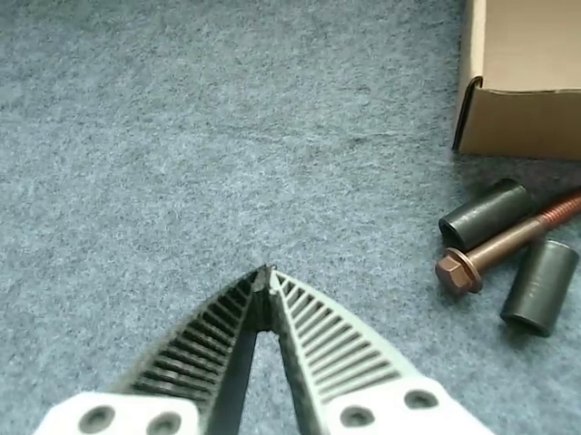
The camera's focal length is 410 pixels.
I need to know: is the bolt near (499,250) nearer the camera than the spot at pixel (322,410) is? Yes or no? no
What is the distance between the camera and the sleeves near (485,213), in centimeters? around 16.8 cm
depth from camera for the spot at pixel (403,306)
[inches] around 6.9 in
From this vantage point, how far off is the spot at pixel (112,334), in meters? around 0.202 m
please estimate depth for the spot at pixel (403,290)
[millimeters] around 179 mm
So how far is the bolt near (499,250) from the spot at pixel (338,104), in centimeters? around 11.4 cm
